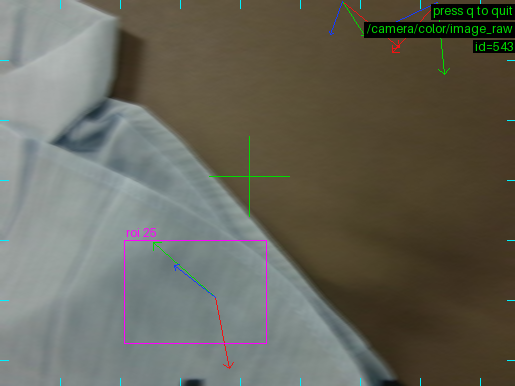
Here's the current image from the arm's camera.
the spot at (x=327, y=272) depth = 6.0 inches.
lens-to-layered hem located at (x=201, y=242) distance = 6.4 inches.
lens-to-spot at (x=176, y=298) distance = 6.4 inches.
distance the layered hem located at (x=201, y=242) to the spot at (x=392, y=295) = 3.2 inches.
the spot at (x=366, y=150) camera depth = 6.0 inches.
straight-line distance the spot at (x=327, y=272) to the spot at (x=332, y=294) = 0.4 inches.
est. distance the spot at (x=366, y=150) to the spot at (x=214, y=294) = 3.4 inches.
